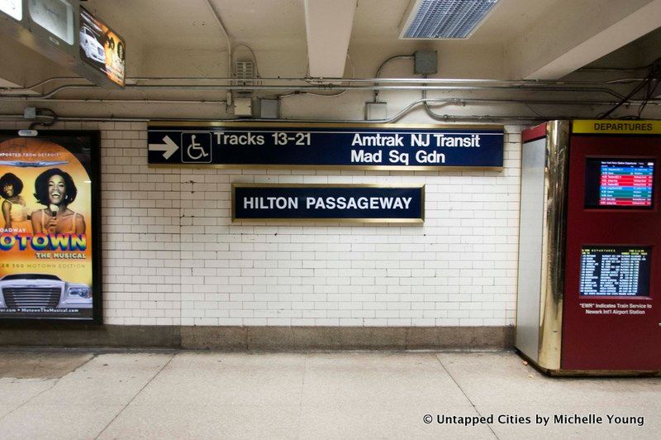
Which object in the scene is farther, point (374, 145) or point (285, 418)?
point (374, 145)

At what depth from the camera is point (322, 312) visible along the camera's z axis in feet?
15.0

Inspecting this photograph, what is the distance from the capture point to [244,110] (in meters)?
4.43

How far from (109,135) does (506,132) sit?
463 centimetres

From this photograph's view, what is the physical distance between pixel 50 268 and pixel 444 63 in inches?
204

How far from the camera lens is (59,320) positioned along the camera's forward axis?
450 cm

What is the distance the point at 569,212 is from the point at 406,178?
5.56 feet

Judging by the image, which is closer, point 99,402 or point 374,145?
point 99,402

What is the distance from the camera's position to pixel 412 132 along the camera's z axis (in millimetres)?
4473

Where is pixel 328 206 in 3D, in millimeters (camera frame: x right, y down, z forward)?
(-24, -158, 4496)

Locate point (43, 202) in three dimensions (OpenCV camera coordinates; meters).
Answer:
(-3.30, -0.20, 4.46)

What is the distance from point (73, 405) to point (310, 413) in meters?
2.06

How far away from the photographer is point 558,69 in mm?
4023

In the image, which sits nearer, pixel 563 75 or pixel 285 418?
pixel 285 418

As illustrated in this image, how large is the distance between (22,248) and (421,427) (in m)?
4.69

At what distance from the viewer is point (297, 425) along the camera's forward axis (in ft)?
10.1

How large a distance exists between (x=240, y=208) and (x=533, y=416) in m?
3.50

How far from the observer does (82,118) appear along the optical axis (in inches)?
177

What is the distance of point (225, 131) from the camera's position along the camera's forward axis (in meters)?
4.43

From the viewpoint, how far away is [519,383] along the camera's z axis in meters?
3.85

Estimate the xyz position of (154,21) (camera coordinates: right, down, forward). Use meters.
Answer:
(-1.86, -2.09, 4.09)
